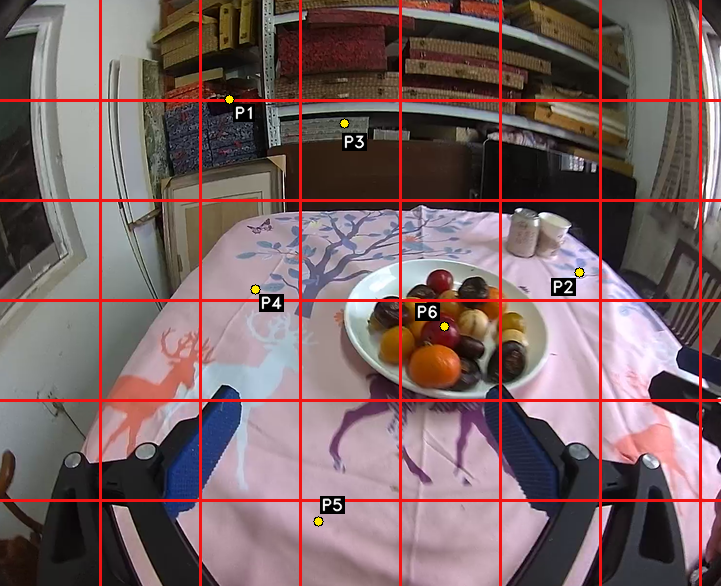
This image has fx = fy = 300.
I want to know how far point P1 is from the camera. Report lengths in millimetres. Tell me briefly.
The depth is 1233mm.
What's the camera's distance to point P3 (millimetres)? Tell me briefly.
1179mm, roughly.
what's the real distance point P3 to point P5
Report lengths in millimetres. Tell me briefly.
approx 1365mm
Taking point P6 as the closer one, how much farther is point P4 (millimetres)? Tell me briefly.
Point P4 is farther by 165mm.
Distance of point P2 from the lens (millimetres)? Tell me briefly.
The camera is 490mm from point P2.
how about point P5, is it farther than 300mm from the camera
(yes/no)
no
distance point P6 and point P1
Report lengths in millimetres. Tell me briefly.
My estimate is 1624mm.
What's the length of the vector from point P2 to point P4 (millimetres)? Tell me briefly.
Somewhere around 614mm.
